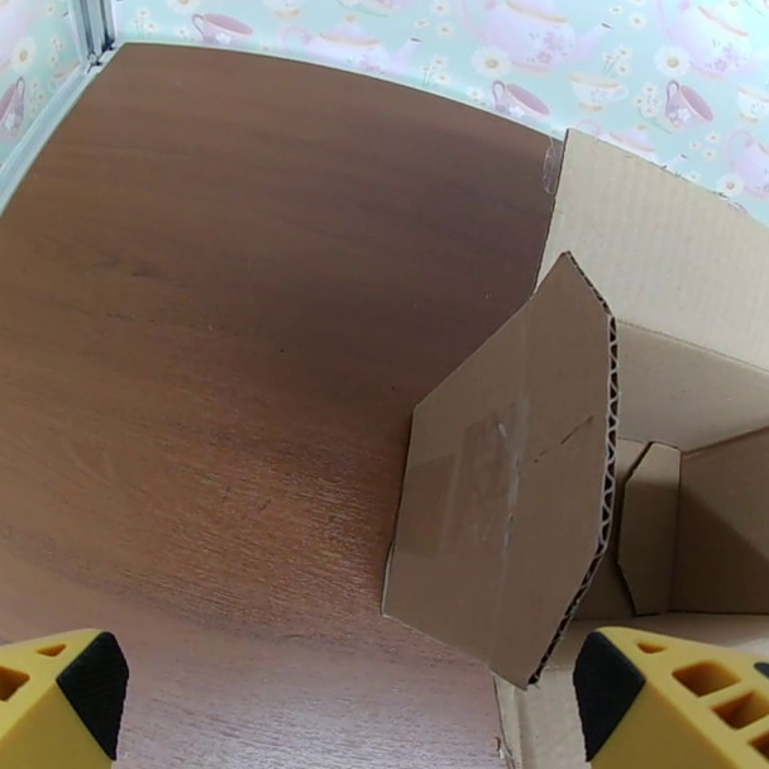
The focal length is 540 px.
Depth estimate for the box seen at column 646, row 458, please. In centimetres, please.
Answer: 36.4 cm
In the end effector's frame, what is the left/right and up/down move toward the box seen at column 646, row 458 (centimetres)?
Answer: 22.4 cm to the right, 12.5 cm down
